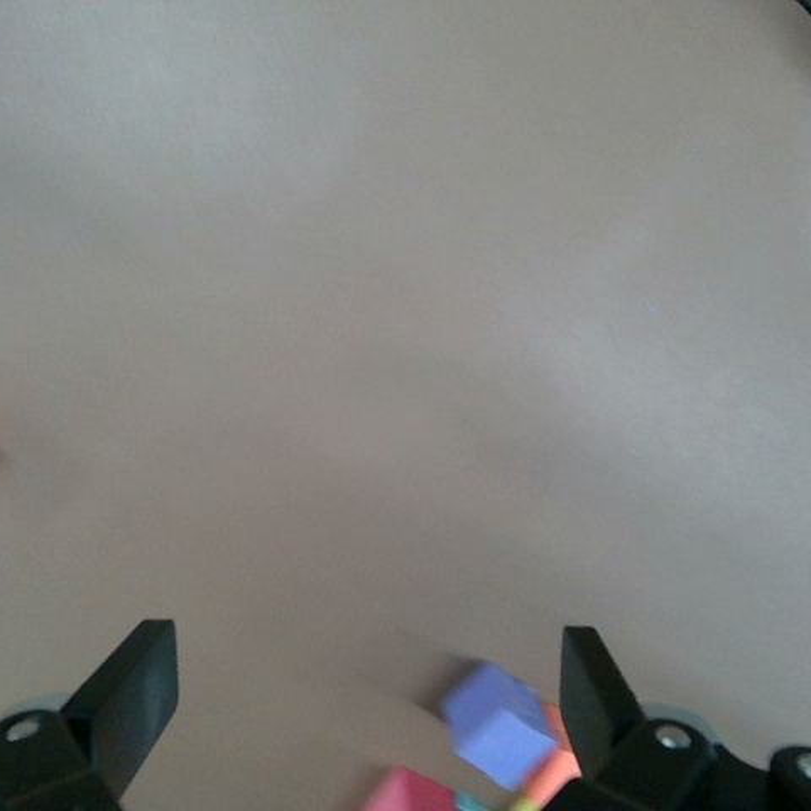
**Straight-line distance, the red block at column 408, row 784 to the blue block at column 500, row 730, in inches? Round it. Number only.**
5

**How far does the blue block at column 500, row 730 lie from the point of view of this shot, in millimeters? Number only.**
524

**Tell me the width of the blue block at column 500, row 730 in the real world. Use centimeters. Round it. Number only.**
9

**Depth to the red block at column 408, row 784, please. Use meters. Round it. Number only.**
0.59

